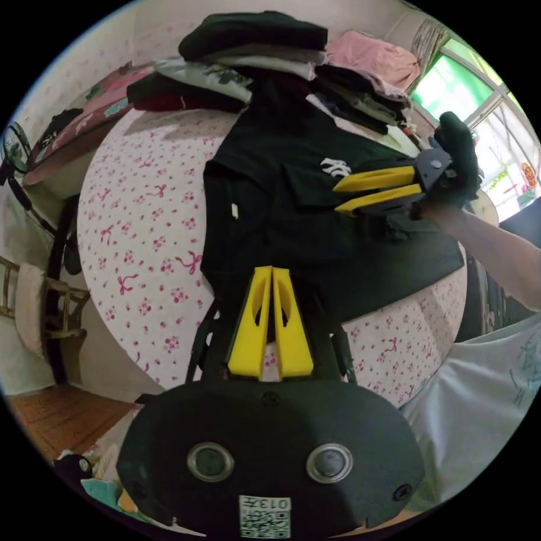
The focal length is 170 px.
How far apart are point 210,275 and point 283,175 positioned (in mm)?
212

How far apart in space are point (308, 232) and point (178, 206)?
20.2 centimetres

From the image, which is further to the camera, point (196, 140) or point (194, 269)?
point (196, 140)

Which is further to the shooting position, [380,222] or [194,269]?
[380,222]

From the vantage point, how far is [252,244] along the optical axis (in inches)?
8.76

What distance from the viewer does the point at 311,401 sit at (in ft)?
0.14

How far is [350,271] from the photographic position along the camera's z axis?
0.24 m

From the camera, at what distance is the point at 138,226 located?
7.83 inches

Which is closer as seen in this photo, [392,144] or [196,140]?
[196,140]

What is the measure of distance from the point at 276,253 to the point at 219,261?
7.8 cm

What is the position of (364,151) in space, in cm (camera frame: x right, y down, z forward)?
(27.2, -34.4, 35.9)

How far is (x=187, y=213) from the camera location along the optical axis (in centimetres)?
21.9

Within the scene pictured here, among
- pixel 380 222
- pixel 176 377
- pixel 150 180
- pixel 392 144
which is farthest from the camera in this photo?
pixel 392 144

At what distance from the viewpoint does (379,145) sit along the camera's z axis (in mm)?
396

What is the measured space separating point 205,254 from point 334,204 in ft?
0.75

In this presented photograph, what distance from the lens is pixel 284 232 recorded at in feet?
0.77

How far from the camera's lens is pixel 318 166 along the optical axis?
293mm

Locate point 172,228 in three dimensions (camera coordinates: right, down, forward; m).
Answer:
(-0.140, -0.059, 0.209)

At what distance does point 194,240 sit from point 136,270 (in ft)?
0.31

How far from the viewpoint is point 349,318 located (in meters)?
0.23

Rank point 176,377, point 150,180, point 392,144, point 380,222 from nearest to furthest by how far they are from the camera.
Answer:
1. point 176,377
2. point 150,180
3. point 380,222
4. point 392,144

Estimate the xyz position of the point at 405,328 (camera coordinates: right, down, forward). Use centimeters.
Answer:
(26.5, 11.5, 24.9)

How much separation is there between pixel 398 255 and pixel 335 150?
0.934 ft
